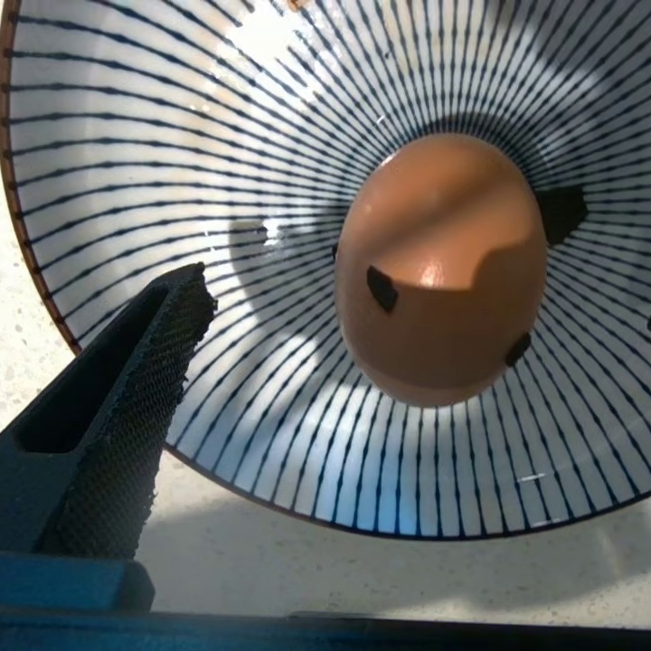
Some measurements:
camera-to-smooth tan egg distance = 108 mm
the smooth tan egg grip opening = 42 mm
